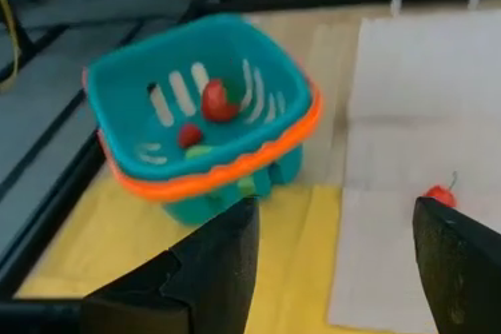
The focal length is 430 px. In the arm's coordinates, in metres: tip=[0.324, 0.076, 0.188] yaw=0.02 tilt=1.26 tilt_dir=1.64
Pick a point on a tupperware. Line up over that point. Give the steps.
Tupperware: at (203, 112)
Going straight down, the gripper lands: below the image
Gap right in the image ~ -0.141 m
Gap up in the image ~ 0.311 m
Image right, in the arm's axes = (cos(yaw), sin(yaw)) = (cos(0.02), sin(0.02)) = (1.000, 0.020)
Image up, in the arm's axes = (-sin(yaw), cos(yaw)) = (-0.020, 1.000)
Move = gap right * image right + gap up * image up = -0.141 * (1.000, 0.020) + 0.311 * (-0.020, 1.000) = (-0.147, 0.308) m
Target = tip + move = (0.324, 0.076) + (-0.147, 0.308) = (0.177, 0.384) m
Distance to move = sqrt((-0.147)**2 + 0.308**2) = 0.341 m
Lined up already (within 0.02 m)? 0.341 >= 0.02, so no
